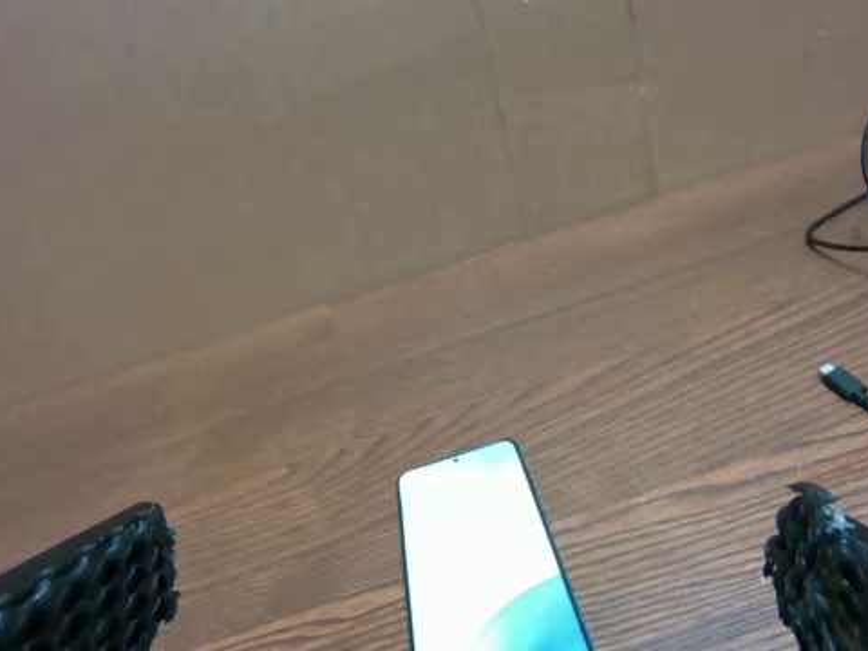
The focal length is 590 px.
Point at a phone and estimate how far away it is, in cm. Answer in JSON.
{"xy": [489, 590], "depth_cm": 27.5}
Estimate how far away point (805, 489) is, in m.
0.281
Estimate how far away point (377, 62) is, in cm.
53.2
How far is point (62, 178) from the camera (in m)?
0.525
